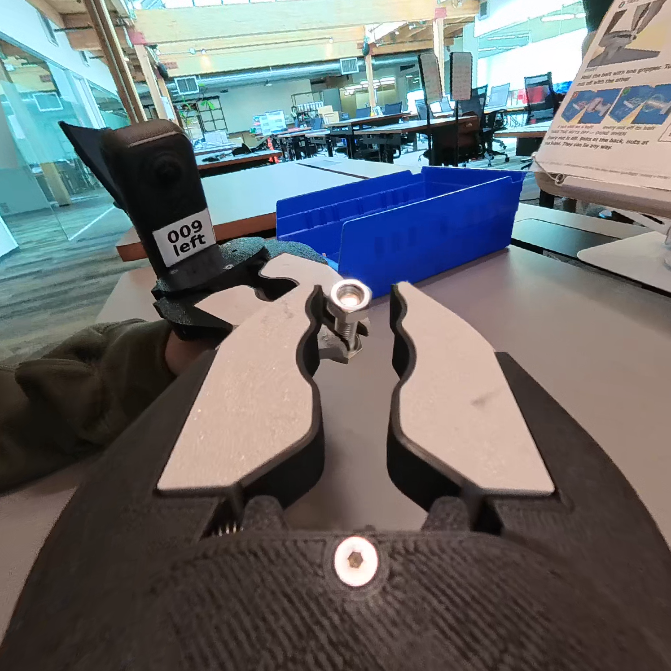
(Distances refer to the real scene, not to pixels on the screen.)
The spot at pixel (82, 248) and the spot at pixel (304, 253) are 4.99 metres apart.
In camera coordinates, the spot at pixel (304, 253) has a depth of 0.23 metres.
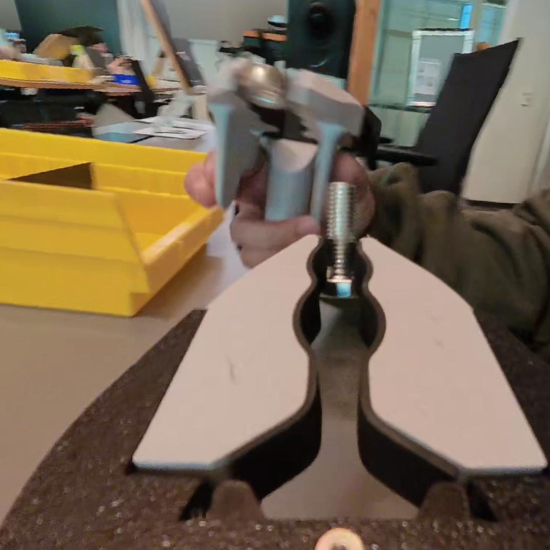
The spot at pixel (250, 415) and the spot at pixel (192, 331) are 0.03 metres apart.
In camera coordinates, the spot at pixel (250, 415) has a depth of 0.07 metres.
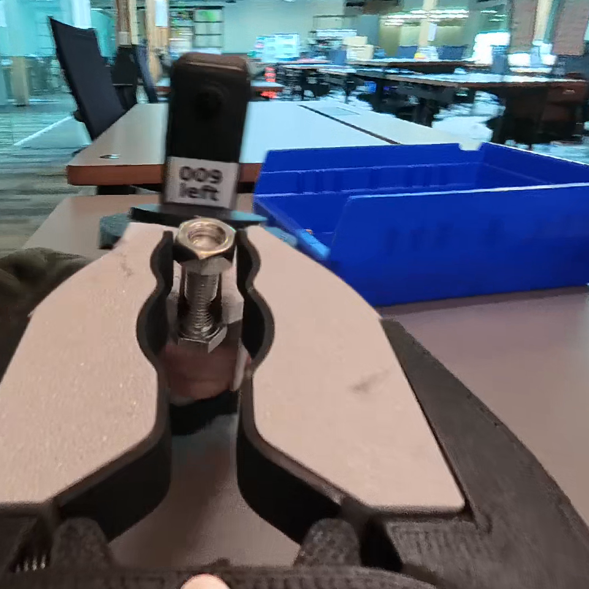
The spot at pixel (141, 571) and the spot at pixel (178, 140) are 0.24 metres apart.
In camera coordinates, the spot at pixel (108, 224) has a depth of 0.21 metres.
